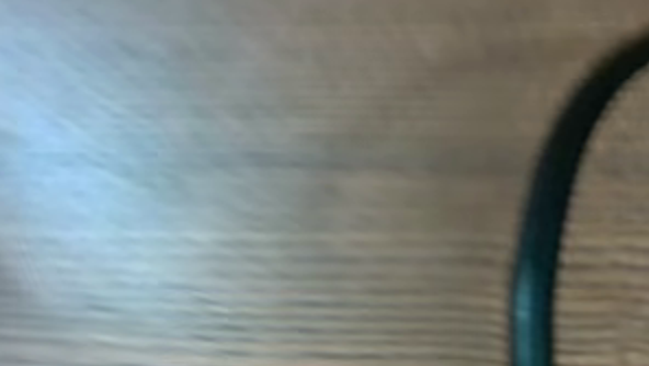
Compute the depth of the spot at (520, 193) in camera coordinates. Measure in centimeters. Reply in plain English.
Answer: In this image, the depth of the spot at (520, 193) is roughly 14.5 centimeters.
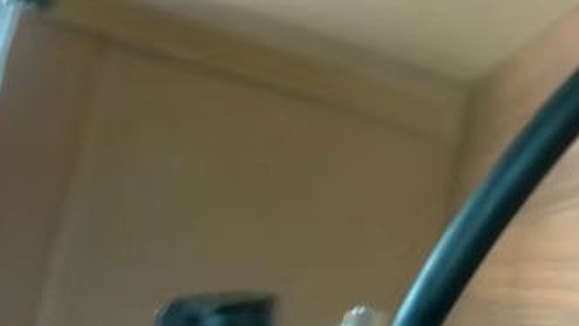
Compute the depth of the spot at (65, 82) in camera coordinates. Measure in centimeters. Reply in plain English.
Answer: In this image, the depth of the spot at (65, 82) is roughly 95.4 centimeters.
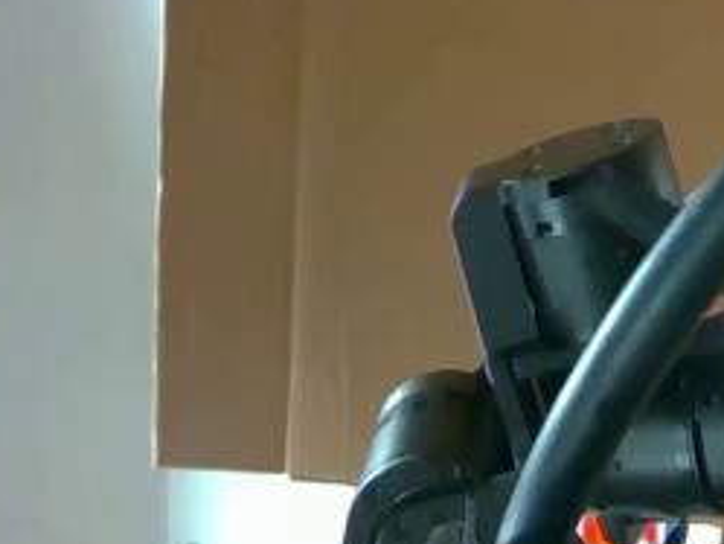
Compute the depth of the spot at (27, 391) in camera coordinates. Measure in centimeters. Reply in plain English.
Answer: In this image, the depth of the spot at (27, 391) is roughly 247.2 centimeters.
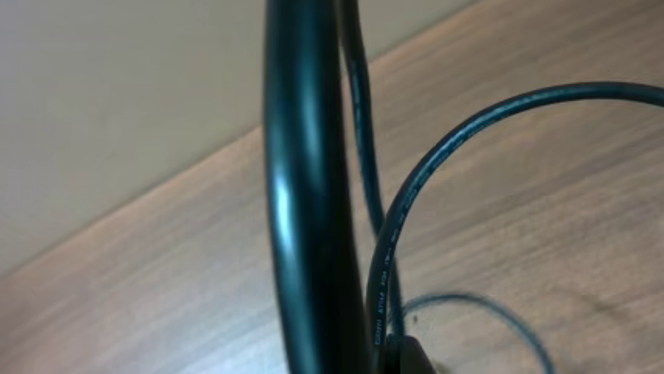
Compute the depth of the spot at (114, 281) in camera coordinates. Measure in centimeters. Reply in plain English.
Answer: In this image, the depth of the spot at (114, 281) is roughly 62.6 centimeters.
